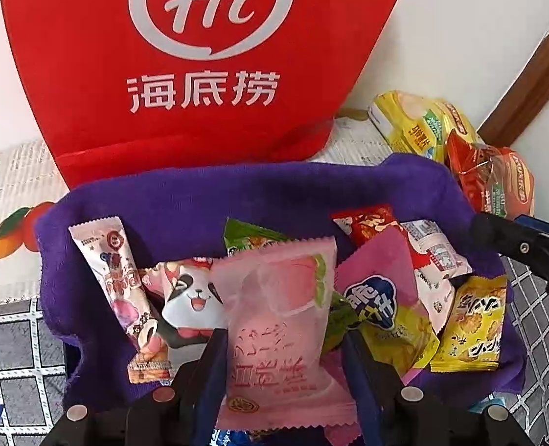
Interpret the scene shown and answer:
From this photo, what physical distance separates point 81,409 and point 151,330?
0.194ft

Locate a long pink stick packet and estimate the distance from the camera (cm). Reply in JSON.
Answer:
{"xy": [120, 282], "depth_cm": 15.8}

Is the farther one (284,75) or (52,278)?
(284,75)

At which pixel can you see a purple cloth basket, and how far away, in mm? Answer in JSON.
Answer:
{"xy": [193, 194], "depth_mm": 204}

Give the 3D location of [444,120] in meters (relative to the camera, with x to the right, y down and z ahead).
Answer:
(0.199, -0.129, 0.304)

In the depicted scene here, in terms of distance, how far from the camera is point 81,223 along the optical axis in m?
0.169

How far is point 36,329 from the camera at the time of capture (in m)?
0.149

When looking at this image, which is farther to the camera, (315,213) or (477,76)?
(477,76)

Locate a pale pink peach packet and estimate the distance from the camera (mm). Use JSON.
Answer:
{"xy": [282, 312], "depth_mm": 110}

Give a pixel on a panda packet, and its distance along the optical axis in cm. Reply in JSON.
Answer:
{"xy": [193, 302], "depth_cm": 12.5}

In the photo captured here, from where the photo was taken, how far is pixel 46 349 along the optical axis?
0.473 ft

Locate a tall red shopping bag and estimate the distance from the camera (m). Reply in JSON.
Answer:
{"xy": [193, 43], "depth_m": 0.143}

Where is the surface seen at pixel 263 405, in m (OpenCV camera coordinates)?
(-0.005, 0.071, 0.102)

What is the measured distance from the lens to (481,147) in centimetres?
27.4

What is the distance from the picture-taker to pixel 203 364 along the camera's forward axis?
0.087 m

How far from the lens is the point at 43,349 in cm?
14.3

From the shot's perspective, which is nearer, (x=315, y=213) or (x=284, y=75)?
(x=284, y=75)

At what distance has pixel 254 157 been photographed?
0.241m

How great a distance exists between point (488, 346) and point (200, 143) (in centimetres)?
27.1

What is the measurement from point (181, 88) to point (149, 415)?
0.567 feet

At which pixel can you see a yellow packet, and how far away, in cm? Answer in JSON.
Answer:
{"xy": [477, 326], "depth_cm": 17.9}

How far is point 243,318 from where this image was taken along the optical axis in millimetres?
113

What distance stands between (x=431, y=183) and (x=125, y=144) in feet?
0.875
